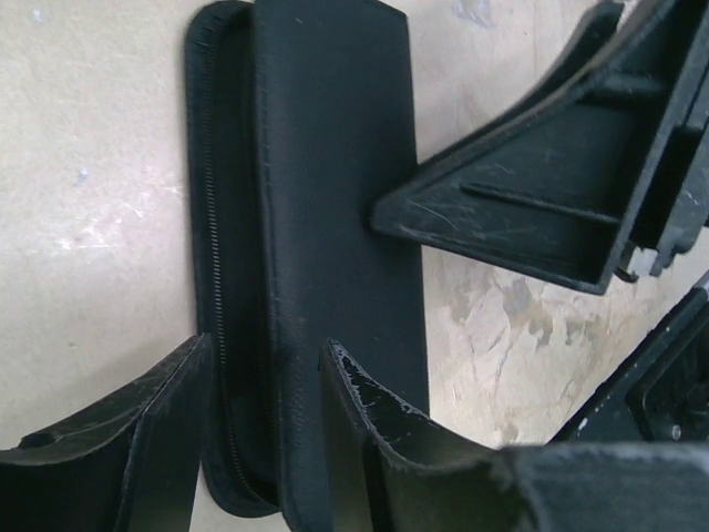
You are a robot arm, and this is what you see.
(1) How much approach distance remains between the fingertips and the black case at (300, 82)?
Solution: Still 8.9 cm.
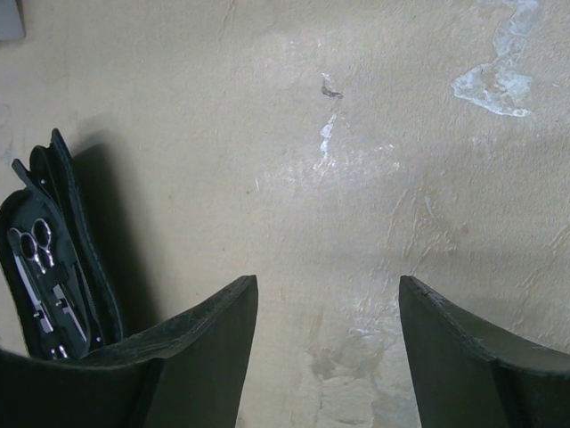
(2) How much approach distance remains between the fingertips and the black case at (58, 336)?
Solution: Still 7.5 cm.
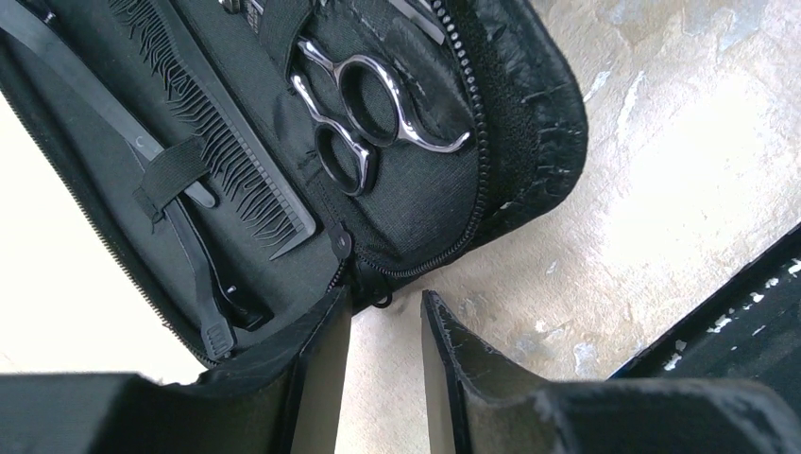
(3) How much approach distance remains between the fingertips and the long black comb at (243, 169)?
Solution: Still 3.7 cm.
